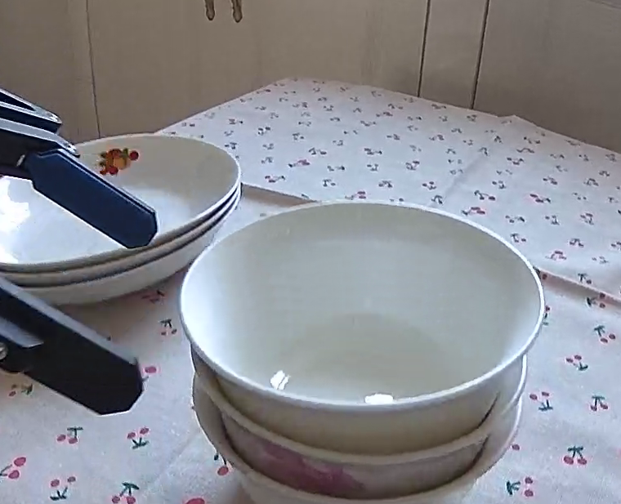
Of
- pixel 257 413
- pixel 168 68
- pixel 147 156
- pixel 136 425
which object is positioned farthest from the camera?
pixel 168 68

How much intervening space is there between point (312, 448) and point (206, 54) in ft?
3.398

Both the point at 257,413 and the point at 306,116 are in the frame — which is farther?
the point at 306,116

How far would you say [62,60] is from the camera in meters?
1.290

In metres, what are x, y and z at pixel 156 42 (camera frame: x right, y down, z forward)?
(-0.304, -0.420, 1.125)

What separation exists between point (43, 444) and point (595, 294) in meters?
0.307

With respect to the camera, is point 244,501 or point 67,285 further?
point 67,285

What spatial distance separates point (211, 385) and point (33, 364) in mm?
50

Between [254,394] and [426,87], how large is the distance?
817 millimetres

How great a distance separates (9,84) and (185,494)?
60.94 inches

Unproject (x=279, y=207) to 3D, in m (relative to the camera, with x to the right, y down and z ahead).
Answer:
(-0.022, -0.032, 0.429)

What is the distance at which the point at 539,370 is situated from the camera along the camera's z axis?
279 mm

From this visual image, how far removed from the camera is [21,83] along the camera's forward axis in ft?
4.647

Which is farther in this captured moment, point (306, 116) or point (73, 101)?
point (73, 101)

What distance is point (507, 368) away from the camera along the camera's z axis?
15.0cm

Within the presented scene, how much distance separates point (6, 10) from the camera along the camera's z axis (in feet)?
4.332

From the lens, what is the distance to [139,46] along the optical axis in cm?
115.2

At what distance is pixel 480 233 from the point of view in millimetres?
210

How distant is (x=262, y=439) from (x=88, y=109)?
52.24 inches

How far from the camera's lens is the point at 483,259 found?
208 mm

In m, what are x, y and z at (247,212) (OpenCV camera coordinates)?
(-0.043, -0.028, 0.421)

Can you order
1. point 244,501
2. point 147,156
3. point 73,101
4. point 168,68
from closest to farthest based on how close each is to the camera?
point 244,501
point 147,156
point 168,68
point 73,101

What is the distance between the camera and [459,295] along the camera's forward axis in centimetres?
21.5
